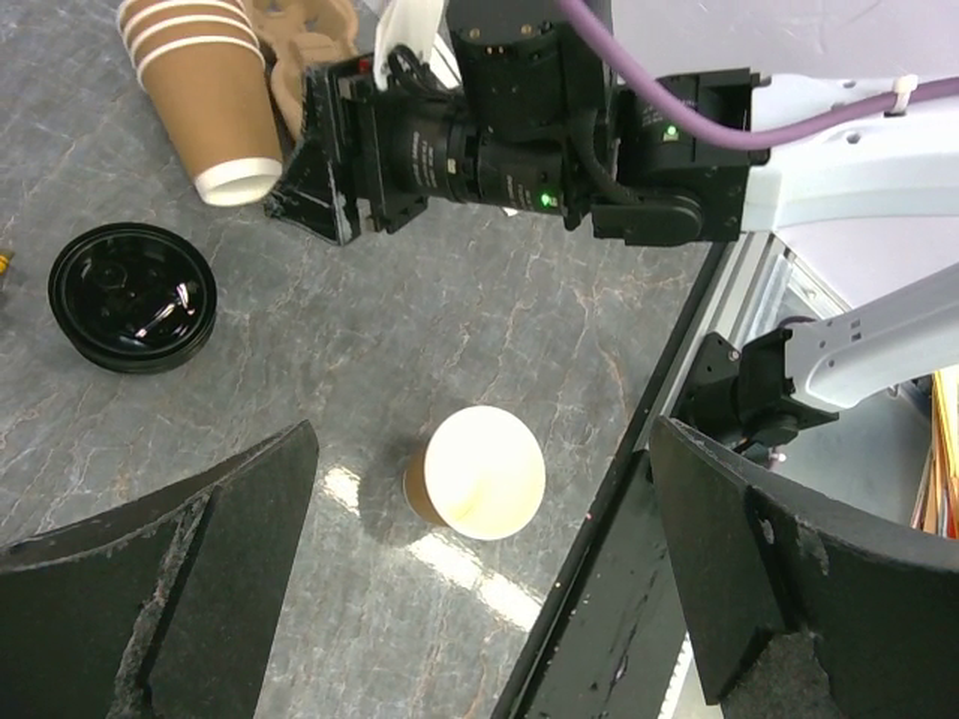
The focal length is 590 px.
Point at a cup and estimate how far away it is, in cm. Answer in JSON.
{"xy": [474, 483], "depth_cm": 47.7}
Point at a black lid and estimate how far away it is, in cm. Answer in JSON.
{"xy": [131, 291], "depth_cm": 37.4}
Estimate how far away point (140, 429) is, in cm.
39.2
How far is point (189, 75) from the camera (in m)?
0.399
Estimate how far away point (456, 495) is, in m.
0.471
